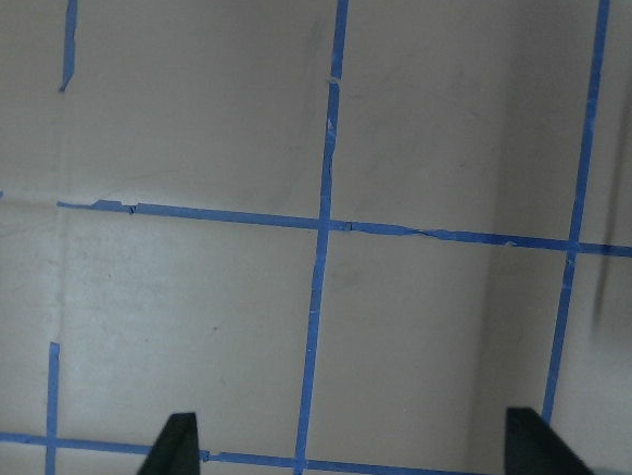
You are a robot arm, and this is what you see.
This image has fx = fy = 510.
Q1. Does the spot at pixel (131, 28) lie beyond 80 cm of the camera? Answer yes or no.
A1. No

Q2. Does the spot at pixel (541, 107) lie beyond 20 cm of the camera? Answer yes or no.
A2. Yes

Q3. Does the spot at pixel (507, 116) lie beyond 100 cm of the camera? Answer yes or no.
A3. No

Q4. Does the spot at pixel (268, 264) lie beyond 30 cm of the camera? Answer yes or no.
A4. Yes

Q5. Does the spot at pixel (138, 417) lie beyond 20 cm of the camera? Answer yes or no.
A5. Yes

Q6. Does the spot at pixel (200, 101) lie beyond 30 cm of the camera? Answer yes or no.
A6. Yes

